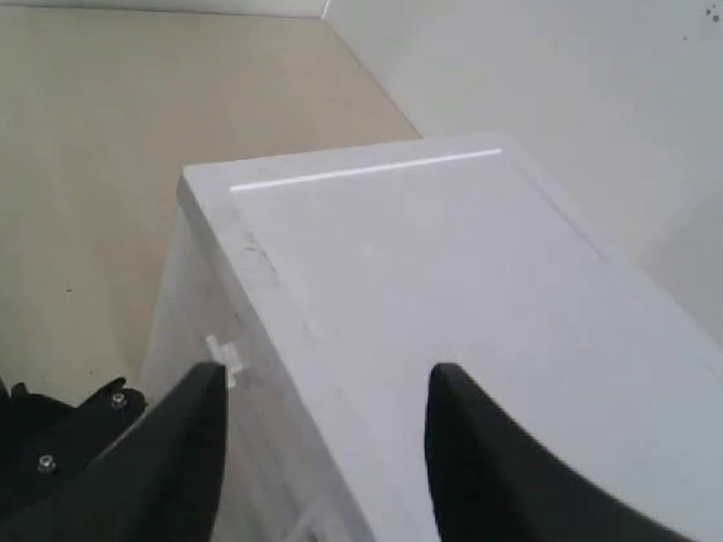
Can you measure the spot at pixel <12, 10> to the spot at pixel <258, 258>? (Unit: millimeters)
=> The spot at pixel <12, 10> and the spot at pixel <258, 258> are 651 mm apart.
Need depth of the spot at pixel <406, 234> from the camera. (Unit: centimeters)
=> Along the camera's viewing axis, the spot at pixel <406, 234> is 35.7 cm out.
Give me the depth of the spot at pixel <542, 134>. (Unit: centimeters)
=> The spot at pixel <542, 134> has a depth from the camera of 66.3 cm.
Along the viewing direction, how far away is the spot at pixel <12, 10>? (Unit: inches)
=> From the viewpoint of this photo, the spot at pixel <12, 10> is 29.3 in away.
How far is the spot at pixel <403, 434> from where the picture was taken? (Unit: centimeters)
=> Looking through the camera, the spot at pixel <403, 434> is about 27.6 cm away.
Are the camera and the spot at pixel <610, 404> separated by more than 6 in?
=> Yep
